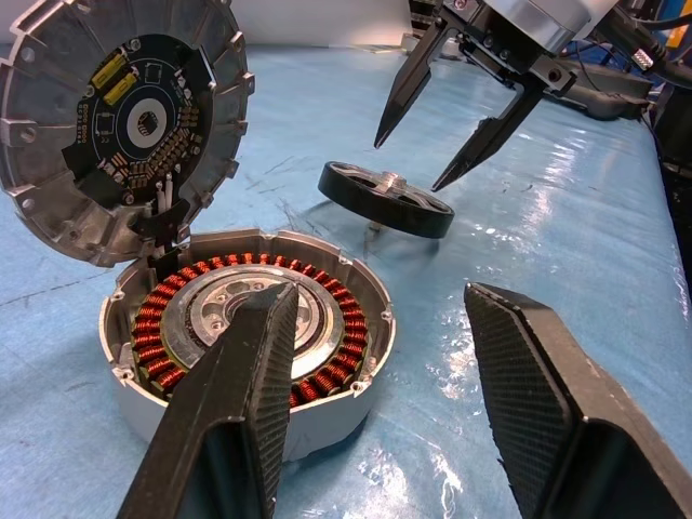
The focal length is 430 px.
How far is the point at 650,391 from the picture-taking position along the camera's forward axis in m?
0.19

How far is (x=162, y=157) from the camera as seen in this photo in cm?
14.6

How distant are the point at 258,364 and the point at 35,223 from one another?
80 millimetres

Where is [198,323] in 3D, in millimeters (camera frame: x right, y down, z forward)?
(-48, 20, 138)

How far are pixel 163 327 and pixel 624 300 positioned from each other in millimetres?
247

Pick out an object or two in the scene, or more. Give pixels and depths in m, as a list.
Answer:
- motor housing [327, 425]: 0.123 m

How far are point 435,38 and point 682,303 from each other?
8.49 inches

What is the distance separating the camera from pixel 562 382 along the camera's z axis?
6.6cm

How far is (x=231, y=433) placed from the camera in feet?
0.20

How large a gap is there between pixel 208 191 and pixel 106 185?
4.7cm

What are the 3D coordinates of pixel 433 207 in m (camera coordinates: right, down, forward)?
(0.051, -0.032, 0.250)

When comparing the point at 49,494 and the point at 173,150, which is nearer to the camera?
the point at 49,494

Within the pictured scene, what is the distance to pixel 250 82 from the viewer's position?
0.529ft

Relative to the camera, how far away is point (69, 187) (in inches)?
4.47

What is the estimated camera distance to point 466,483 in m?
0.14

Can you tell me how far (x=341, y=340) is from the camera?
0.14m

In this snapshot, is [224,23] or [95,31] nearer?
[95,31]

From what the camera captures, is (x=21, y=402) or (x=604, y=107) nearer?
(x=21, y=402)
